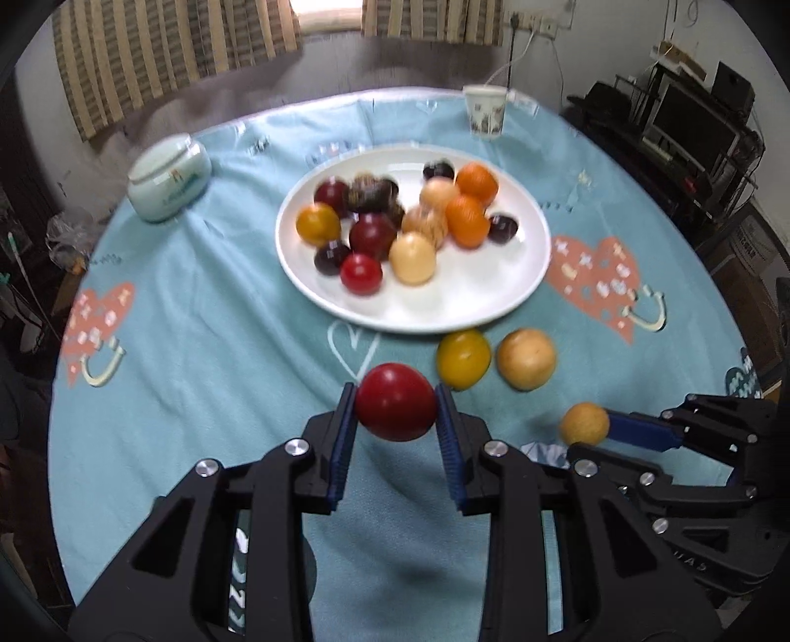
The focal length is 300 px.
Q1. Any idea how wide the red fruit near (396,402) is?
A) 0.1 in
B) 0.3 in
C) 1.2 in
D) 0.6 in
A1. C

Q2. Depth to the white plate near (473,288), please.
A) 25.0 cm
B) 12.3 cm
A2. A

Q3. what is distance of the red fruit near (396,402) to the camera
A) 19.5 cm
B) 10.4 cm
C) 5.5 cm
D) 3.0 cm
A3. B

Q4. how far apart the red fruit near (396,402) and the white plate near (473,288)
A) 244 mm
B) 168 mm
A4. B

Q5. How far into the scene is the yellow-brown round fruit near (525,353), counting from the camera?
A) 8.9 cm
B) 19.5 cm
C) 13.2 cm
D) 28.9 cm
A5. B

